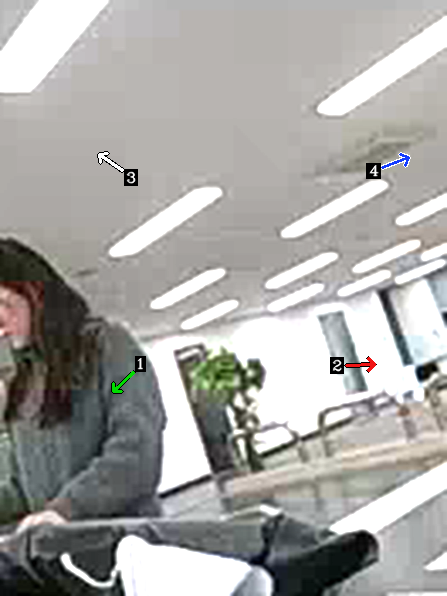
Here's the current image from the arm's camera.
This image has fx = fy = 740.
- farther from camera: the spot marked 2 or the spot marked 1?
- the spot marked 2
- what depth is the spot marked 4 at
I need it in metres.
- 5.81 metres
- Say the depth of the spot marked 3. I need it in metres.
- 4.11 metres
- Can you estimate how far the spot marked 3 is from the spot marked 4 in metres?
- 2.69 metres
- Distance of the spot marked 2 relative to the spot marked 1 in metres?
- 6.77 metres
